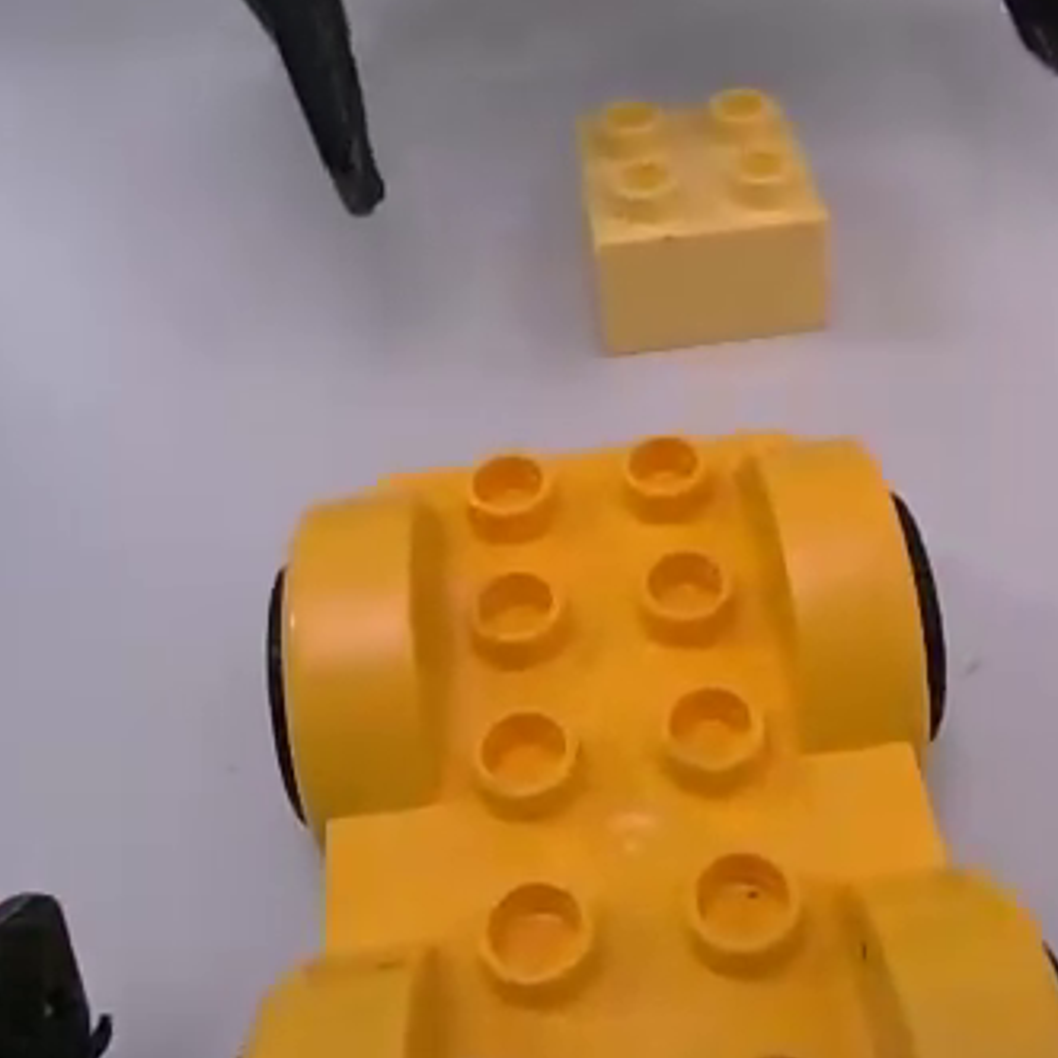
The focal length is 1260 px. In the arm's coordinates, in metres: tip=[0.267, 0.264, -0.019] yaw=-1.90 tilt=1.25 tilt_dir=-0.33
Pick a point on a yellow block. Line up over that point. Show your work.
Yellow block: at (660, 982)
Spot straight below the gripper: (697, 965)
Offset right in the picture ≈ -0.003 m
Offset up in the picture ≈ -0.001 m
Picture right, in the arm's axes = (cos(yaw), sin(yaw)) = (cos(-1.90), sin(-1.90)) = (-0.323, -0.946)
Picture up, in the arm's axes = (-sin(yaw), cos(yaw)) = (0.946, -0.323)
Move = offset right * picture right + offset up * picture up = -0.003 * (-0.323, -0.946) + (-0.001) * (0.946, -0.323) = (0.000, 0.003) m
New position = tip + move = (0.267, 0.264) + (0.000, 0.003) = (0.267, 0.267) m
Distance to move = sqrt(0.000^2 + 0.003^2) = 0.003 m
Lined up to begin with (within 0.02 m)? 0.003 < 0.02, so yes
